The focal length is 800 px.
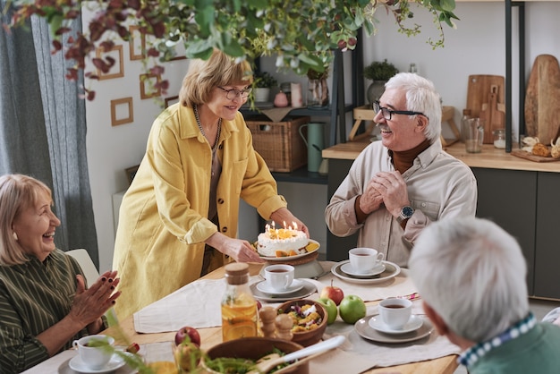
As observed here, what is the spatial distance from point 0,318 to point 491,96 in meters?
3.36

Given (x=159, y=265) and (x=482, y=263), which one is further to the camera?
(x=159, y=265)

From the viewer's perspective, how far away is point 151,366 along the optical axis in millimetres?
1824

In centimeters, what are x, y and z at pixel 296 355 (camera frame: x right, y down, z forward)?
(4, 37, 178)

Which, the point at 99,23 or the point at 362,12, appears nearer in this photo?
the point at 99,23

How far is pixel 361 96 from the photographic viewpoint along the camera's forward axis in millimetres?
5047

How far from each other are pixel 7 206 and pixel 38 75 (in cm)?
165

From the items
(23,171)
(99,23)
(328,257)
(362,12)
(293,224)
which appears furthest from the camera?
(328,257)

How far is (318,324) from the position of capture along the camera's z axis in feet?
6.97

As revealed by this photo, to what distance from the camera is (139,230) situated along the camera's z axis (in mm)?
2965

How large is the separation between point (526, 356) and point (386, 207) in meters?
1.49

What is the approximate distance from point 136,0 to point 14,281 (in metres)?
1.14

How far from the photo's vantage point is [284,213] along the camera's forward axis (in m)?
3.06

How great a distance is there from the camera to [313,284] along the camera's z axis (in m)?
2.56

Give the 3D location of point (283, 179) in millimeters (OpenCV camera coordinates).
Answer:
(19, -46, 4867)

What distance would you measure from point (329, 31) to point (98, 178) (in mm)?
2972

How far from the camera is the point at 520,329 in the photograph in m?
1.42

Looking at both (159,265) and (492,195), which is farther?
(492,195)

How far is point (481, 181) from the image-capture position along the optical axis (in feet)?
14.1

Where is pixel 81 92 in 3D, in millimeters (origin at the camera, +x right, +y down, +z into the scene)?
(-988, -470, 4008)

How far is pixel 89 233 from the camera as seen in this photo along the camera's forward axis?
4223 millimetres

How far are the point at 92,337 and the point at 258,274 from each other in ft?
2.62

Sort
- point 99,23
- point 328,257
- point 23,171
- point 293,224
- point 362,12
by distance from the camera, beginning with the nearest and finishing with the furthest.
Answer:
point 99,23
point 362,12
point 293,224
point 23,171
point 328,257
